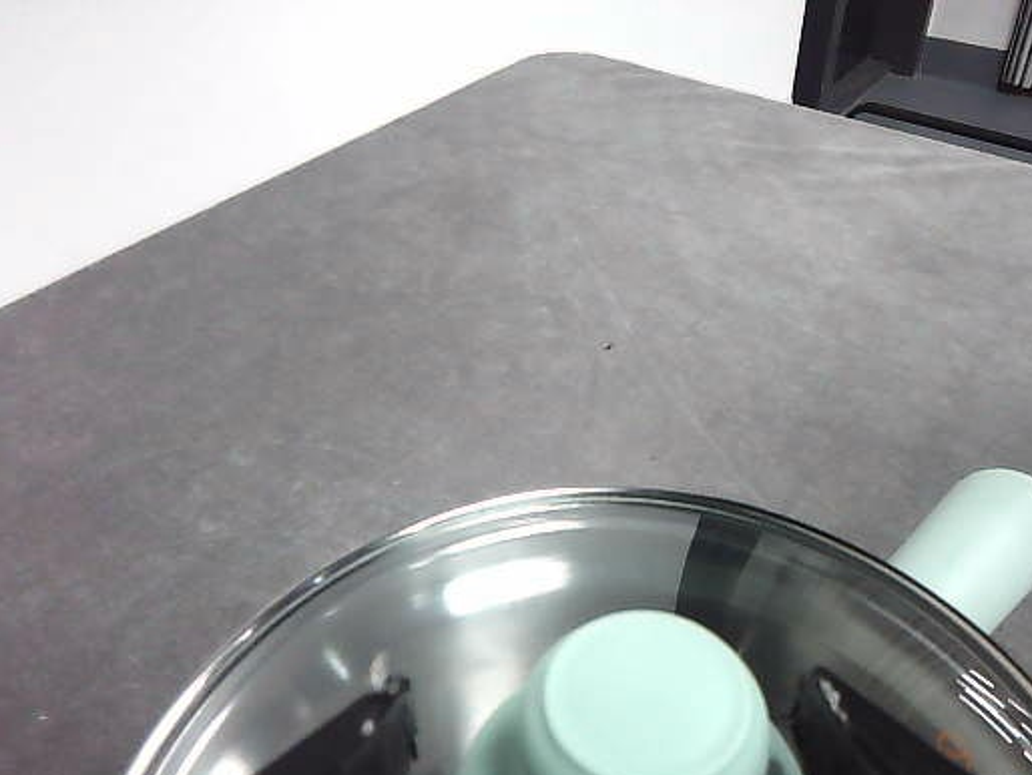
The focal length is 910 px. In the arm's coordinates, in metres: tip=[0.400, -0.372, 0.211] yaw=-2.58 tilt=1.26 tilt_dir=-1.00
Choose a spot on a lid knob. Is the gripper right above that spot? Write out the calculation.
Lid knob: at (635, 745)
Where the gripper would land: (616, 702)
Offset right in the picture ≈ 0.003 m
Offset up in the picture ≈ -0.016 m
Picture right, in the arm's axes = (cos(yaw), sin(yaw)) = (cos(-2.58), sin(-2.58)) = (-0.846, -0.533)
Picture up, in the arm's axes = (-sin(yaw), cos(yaw)) = (0.533, -0.846)
Move = offset right × picture right + offset up × picture up = 0.003 × (-0.846, -0.533) + (-0.016) × (0.533, -0.846) = (-0.011, 0.012) m
Target = tip + move = (0.400, -0.372) + (-0.011, 0.012) = (0.389, -0.360) m
Length of the move = √((-0.011)² + 0.012²) = 0.016 m
Lined up (within 0.02 m)? 0.016 < 0.02, so yes
